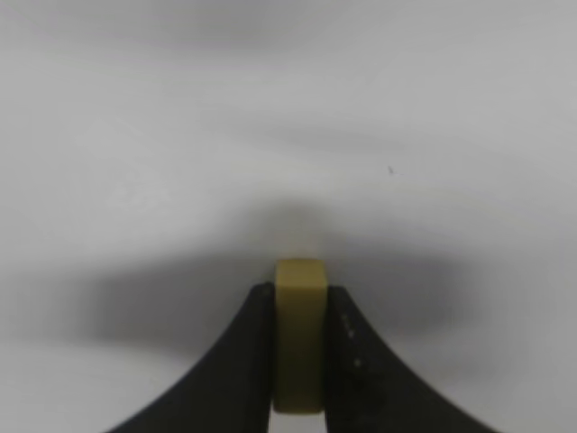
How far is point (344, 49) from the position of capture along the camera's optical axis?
0.114 meters

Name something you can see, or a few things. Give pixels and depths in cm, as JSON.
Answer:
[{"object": "desk", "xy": [288, 108], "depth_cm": 11.6}, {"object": "yellowish eraser", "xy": [297, 346], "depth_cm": 10.6}]

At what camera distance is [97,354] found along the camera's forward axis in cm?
12.4

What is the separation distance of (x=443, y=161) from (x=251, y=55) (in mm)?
58

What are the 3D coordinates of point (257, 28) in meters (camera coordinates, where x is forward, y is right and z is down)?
(0.112, -0.008, -0.043)

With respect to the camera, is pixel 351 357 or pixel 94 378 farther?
pixel 94 378

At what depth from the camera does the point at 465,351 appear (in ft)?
0.422

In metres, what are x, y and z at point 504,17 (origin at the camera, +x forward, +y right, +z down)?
(0.115, 0.055, -0.047)

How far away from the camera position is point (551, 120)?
12.0 cm

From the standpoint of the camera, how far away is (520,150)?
0.120 meters

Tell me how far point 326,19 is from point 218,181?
50 mm

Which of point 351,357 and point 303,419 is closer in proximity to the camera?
point 351,357

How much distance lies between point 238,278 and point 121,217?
0.035m

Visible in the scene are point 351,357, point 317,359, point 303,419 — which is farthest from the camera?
point 303,419

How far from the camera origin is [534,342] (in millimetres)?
129

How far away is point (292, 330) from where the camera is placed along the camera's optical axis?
10.6 cm

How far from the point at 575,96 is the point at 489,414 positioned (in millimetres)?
93

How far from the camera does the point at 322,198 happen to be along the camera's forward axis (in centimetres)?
12.0
